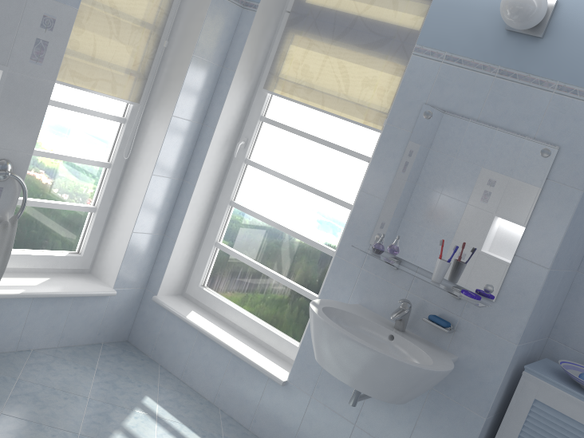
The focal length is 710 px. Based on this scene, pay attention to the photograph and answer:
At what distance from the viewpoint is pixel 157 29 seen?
3616 millimetres

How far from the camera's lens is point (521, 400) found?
299 cm

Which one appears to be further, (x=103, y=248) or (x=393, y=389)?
(x=103, y=248)

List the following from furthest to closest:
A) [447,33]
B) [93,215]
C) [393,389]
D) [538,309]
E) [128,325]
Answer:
1. [128,325]
2. [93,215]
3. [447,33]
4. [538,309]
5. [393,389]

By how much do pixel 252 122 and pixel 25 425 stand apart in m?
1.96

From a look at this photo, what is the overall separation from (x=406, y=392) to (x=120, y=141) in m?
1.98

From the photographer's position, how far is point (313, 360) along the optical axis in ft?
11.2

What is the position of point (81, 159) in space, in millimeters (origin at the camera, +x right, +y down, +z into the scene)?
(-1080, -303, 3582)

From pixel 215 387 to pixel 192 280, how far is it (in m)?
0.67

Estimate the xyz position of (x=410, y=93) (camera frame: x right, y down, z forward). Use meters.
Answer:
(0.54, -0.57, 3.24)

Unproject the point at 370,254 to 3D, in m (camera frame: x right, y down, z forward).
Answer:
(0.34, 0.16, 3.10)

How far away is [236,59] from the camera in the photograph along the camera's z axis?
3805 millimetres

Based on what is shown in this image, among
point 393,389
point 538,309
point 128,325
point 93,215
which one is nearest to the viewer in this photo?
point 393,389

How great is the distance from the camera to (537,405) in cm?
296

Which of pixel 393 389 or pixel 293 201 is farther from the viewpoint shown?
pixel 293 201

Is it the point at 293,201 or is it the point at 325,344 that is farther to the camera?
the point at 293,201

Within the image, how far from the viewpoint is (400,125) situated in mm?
3255

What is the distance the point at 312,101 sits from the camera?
373 cm

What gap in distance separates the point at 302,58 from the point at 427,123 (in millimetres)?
922

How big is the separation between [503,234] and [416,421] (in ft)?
2.94

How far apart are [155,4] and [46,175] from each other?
1.02 m

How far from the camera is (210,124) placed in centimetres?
387

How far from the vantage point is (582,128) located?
112 inches
